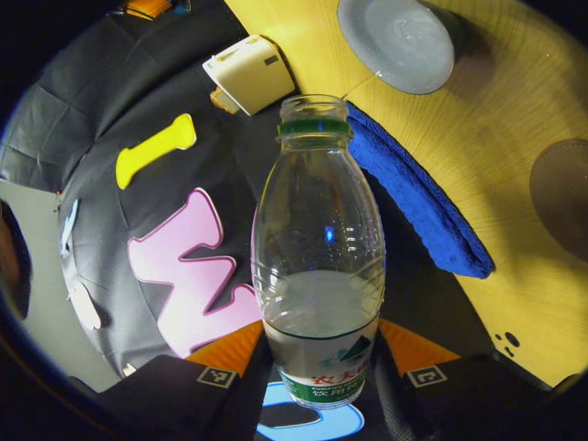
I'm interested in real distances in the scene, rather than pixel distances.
How far is it from the point at (464, 176) over to the point at (212, 193)? 45 cm
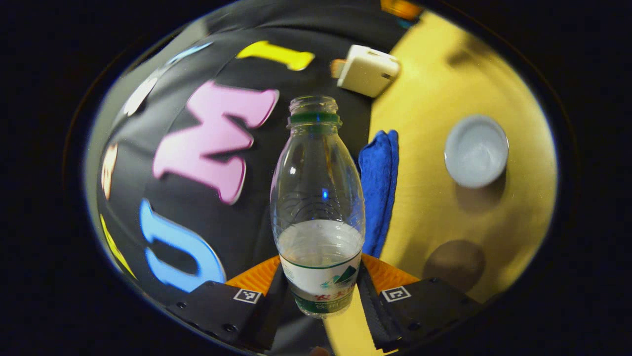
How far is it from the point at (411, 264) over to the table located at (434, 99)? 32 cm
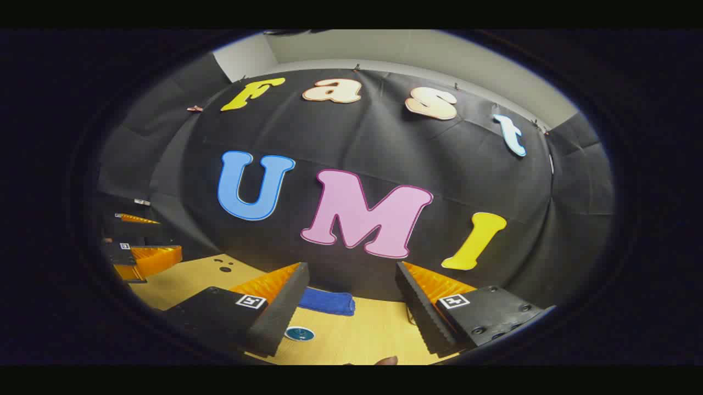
How far is it from the point at (274, 168) over to the point at (352, 79)? 60 cm
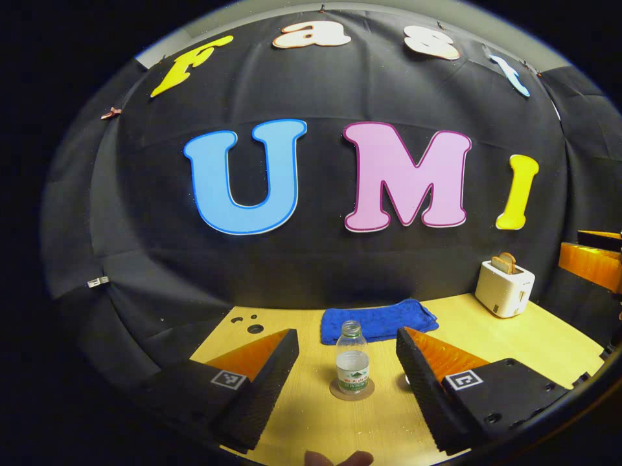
How far is it from the point at (365, 292) over to the white toaster located at (505, 288)? 45 cm
